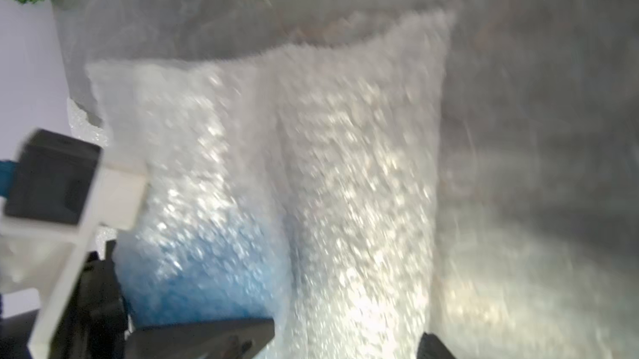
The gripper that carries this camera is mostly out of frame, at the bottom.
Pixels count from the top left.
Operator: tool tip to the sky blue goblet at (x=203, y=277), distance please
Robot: That's about 0.09 m.
